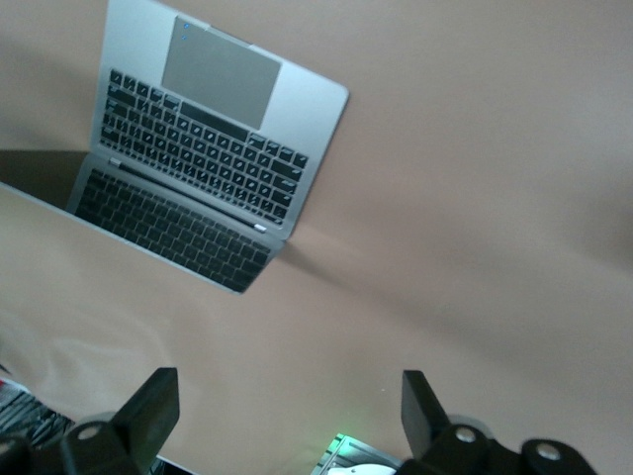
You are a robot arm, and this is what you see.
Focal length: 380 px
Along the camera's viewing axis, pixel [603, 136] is 16.6 in out.
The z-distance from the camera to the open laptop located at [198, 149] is 19.5 in.
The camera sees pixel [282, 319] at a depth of 22.8 in.
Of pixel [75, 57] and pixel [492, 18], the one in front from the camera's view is pixel [492, 18].
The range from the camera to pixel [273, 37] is 17.3 in.
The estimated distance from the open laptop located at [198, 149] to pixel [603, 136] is 18.9 in.
